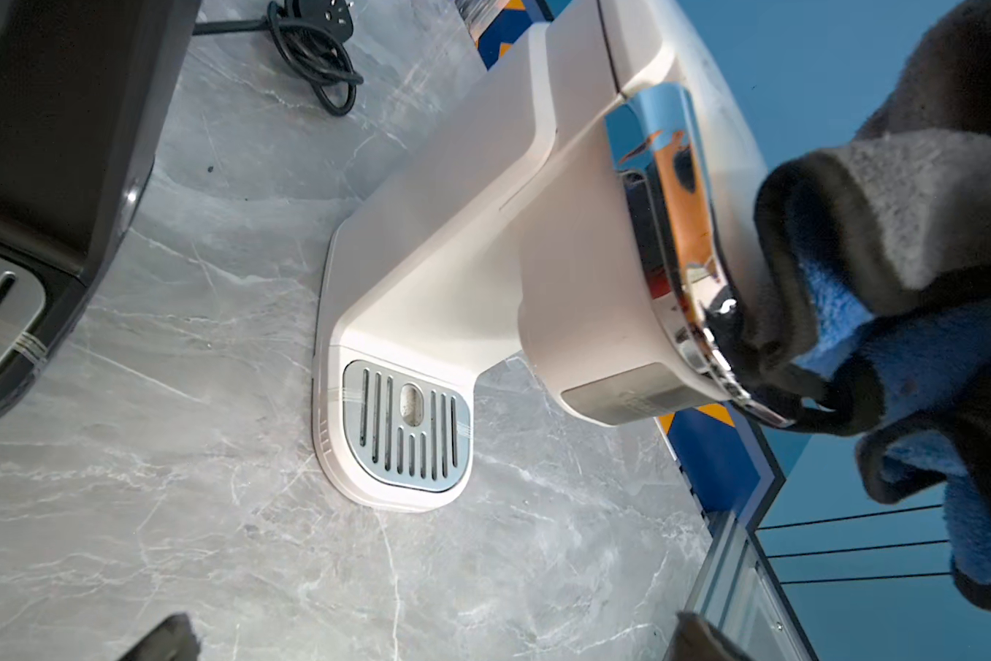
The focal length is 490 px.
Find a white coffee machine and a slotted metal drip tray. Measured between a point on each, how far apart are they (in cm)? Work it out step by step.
White coffee machine: at (552, 237), depth ~ 20.9 cm
Slotted metal drip tray: at (406, 420), depth ~ 32.8 cm
Gap in the image plane ~ 11.1 cm
Depth gap = 32.8 - 20.9 = 11.9 cm
Straight-line distance = sqrt(gap in the image plane**2 + depth gap**2) = sqrt(11.1**2 + 11.9**2) = 16.3 cm
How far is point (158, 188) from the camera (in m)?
0.288
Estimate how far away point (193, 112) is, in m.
0.320
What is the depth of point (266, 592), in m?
0.252
